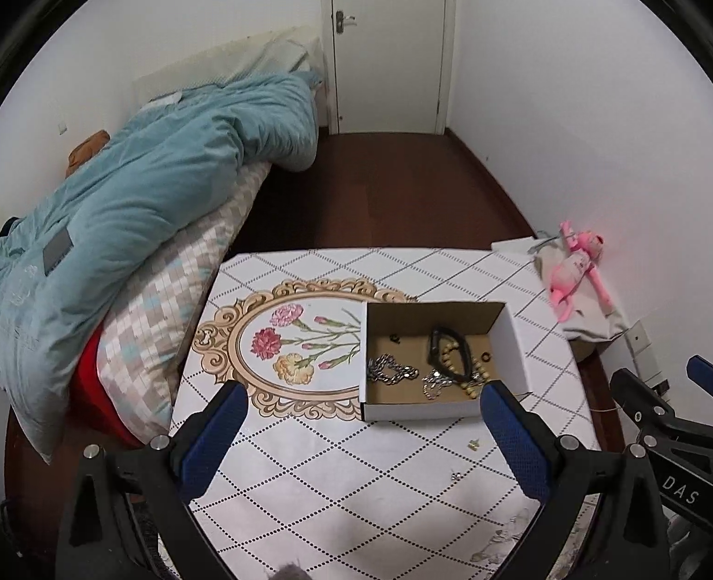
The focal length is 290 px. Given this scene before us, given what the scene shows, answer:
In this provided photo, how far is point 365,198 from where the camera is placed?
1352mm

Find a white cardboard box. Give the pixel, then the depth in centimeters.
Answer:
(510, 350), 28.8 centimeters

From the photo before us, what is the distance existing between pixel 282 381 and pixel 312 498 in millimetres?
145

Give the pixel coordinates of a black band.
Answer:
(445, 352)

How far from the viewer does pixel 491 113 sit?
1.23 m

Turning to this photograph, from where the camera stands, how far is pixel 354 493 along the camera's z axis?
9.46 inches

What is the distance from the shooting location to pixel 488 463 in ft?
0.82

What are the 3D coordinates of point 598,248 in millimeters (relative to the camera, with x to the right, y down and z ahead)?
(724, -133, 618)

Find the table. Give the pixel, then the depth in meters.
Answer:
[313, 470], 0.256 meters

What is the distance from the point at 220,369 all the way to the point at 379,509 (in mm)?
258

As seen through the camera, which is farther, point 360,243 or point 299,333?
point 360,243

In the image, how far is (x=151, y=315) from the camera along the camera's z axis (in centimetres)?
35.8

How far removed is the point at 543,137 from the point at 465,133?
0.92m

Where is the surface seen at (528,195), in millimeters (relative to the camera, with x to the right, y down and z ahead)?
(773, -434, 1068)

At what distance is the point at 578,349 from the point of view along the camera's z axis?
0.62 metres

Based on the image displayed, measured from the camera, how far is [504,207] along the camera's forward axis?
129.6 cm

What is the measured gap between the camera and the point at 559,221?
86.6 cm

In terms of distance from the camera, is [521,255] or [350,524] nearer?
[350,524]

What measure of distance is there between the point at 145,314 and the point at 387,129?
2.15 metres

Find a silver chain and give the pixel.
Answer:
(390, 371)

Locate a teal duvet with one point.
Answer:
(128,206)

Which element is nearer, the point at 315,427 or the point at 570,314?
the point at 315,427
